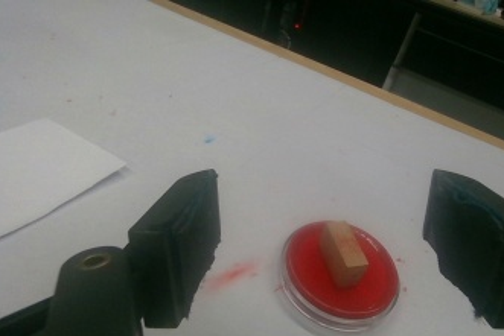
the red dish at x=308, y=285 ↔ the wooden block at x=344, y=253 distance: 2.9 cm
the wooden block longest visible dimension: 4.1 cm
